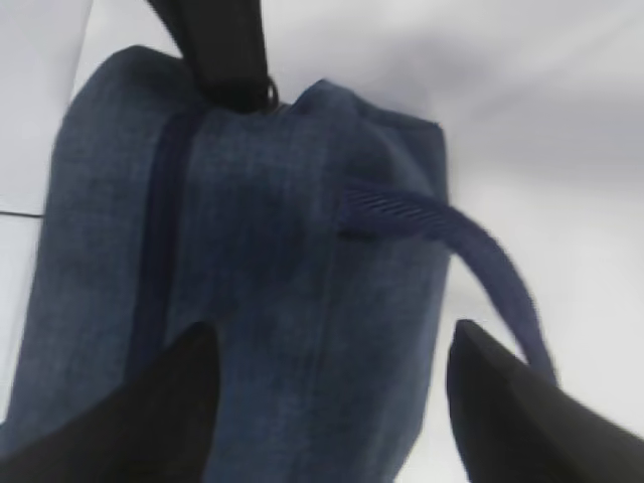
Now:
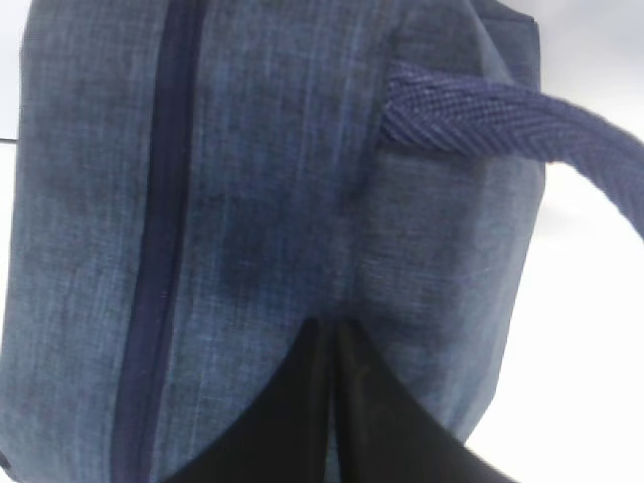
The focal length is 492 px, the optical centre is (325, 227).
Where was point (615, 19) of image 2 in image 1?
[488, 113]
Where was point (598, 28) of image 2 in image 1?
[476, 119]
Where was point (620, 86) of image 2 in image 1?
[493, 162]
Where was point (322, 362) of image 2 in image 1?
on the gripper
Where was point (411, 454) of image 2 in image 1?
on the gripper
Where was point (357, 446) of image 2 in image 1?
on the gripper
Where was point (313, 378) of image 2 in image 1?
on the gripper
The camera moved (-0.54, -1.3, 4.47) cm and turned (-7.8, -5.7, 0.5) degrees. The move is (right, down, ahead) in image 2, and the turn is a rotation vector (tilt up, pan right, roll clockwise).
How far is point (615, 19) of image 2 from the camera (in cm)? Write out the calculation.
Same point in image 1: (488, 113)
Lens distortion: small
With the camera's turn undone = (488, 113) rotated by (7.8, 5.7, -0.5) degrees = (552, 32)
Disparity in x = 552 − 615 = -63 px
Pixels from centre = 552 − 325 = 227 px
Depth = (focal length × move right − pixels from centre × move ahead) ÷ disparity = (492 × (-0.54) − 227 × 4.47) ÷ (-63) = (-265.68 − 1014.69) ÷ (-63) = -1280.37 ÷ (-63) = 20.3 cm
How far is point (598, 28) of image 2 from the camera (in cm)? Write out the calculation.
Same point in image 1: (476, 119)
Lens distortion: small
With the camera's turn undone = (476, 119) rotated by (7.8, 5.7, -0.5) degrees = (538, 39)
Disparity in x = 538 − 598 = -60 px
Pixels from centre = 538 − 325 = 213 px
Depth = (focal length × move right − pixels from centre × move ahead) ÷ disparity = (492 × (-0.54) − 213 × 4.47) ÷ (-60) = (-265.68 − 952.11) ÷ (-60) = -1217.79 ÷ (-60) = 20.3 cm
